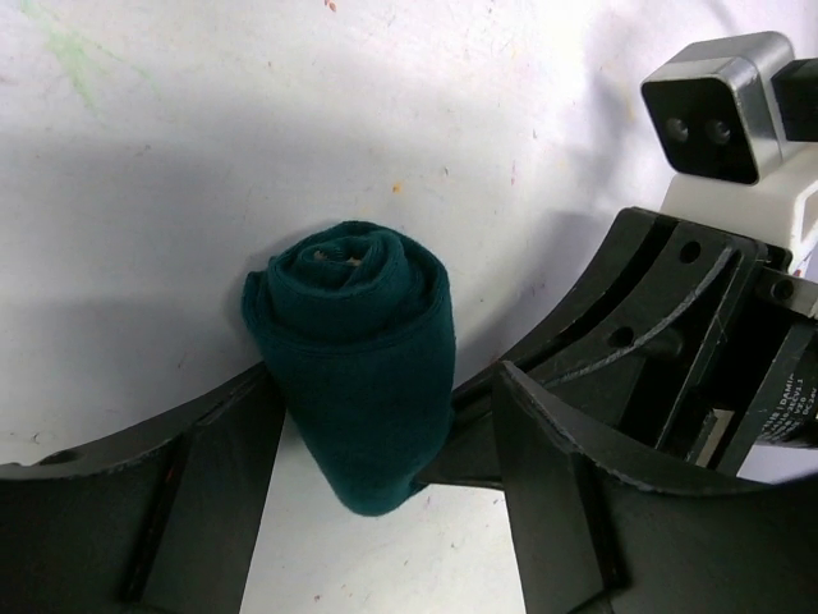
Are my finger tips less than 2 inches off from the dark teal sock at (x=348, y=312)?
A) No
B) Yes

B

